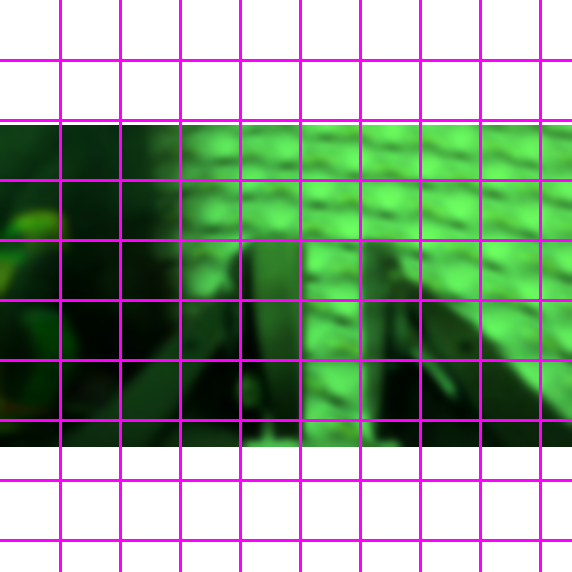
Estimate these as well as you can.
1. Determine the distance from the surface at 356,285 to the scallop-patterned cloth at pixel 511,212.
9.0 centimetres
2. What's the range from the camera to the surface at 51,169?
24.0 centimetres
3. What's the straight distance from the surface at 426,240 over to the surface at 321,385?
9.3 centimetres
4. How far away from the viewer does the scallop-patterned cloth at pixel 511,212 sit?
24.1 centimetres
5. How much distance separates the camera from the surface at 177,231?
26.2 centimetres
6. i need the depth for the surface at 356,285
24.2 centimetres
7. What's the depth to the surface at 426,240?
24.3 centimetres
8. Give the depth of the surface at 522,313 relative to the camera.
22.9 centimetres
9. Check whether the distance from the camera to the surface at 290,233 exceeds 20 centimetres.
yes
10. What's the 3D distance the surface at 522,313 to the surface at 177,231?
18.4 centimetres
